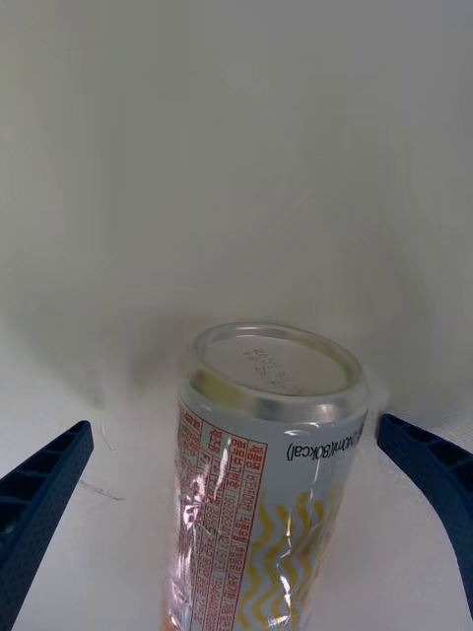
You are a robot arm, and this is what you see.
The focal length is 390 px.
How far is pixel 133,367 from me, looking through this camera? Report lengths in cm. Round it. Format: JSON Answer: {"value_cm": 14}
Which has more distance from the camera: the can at 264,463 or pixel 398,444? Format: JSON Answer: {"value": "pixel 398,444"}
Which is the far one, pixel 62,85 or pixel 33,377? Format: JSON Answer: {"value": "pixel 33,377"}
Checking: how far is pixel 62,230 from my camera right now? Report lengths in cm. Round it. Format: JSON Answer: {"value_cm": 13}
Measure the can at 264,463 to pixel 33,377, straight line. Report lengths in cm. Round it. Format: JSON Answer: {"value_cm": 11}
Say whether pixel 328,431 is located less than 18 centimeters from the camera that shot this. Format: JSON Answer: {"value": true}
Estimate how far from the lens pixel 79,258 is. Report lengths in cm. Round it. Format: JSON Answer: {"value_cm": 13}
